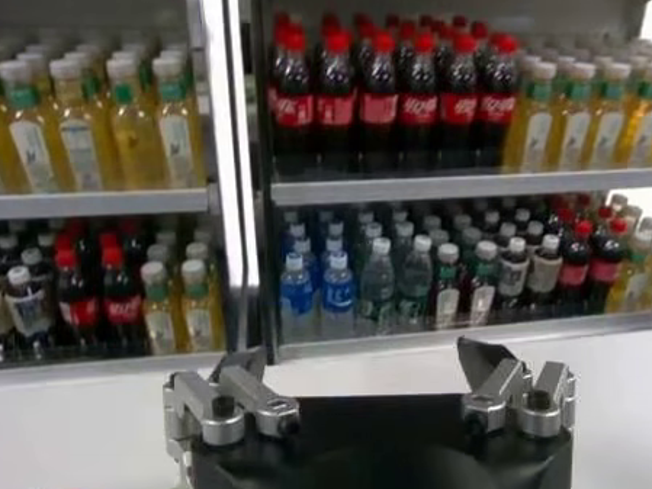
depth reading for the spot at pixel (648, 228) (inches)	39.3
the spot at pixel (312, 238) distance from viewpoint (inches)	40.5
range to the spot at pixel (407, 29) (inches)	33.7
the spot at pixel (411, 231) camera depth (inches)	37.7
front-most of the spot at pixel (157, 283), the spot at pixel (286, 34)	spot at pixel (286, 34)
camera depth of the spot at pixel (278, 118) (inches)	30.8
